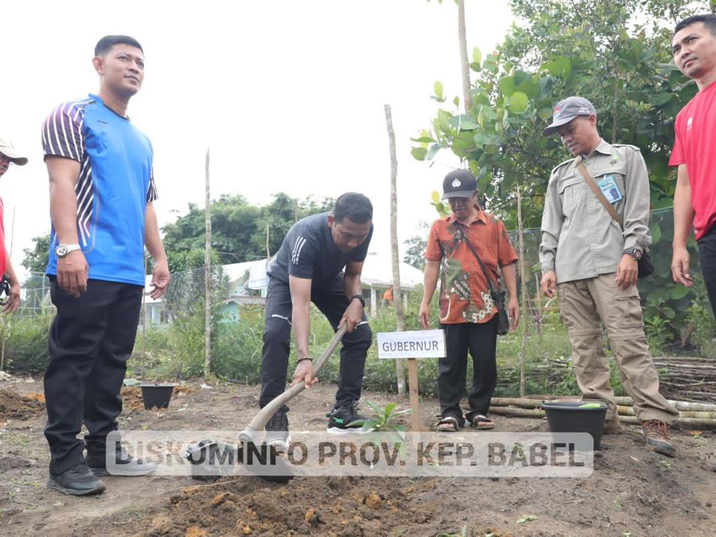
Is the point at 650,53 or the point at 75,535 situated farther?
the point at 650,53

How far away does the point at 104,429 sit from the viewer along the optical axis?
2932 mm

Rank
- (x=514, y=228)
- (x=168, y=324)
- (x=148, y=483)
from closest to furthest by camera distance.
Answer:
1. (x=148, y=483)
2. (x=514, y=228)
3. (x=168, y=324)

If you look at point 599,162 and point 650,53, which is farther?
point 650,53

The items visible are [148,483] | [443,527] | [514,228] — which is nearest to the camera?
[443,527]

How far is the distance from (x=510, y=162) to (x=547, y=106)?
566 mm

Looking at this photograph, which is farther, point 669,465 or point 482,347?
point 482,347

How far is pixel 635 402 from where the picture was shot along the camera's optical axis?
10.3ft

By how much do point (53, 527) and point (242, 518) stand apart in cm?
77

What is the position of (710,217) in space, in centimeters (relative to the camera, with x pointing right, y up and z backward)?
(175, 25, -283)

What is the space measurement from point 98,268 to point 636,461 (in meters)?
2.74

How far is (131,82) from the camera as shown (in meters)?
2.88

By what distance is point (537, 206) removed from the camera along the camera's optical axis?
5.80 metres

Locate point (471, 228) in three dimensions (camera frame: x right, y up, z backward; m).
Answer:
(0.77, 0.27, -3.86)

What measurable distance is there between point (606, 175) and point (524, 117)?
5.52ft

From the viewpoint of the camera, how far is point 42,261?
31774 millimetres

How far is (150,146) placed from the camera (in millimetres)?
3138

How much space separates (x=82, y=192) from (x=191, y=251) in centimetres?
2706

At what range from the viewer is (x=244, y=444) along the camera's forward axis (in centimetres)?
247

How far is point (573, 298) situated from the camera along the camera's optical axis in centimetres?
340

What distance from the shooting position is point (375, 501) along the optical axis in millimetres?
2363

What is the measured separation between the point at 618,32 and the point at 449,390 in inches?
136

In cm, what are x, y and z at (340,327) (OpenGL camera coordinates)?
(-11, -37, -351)
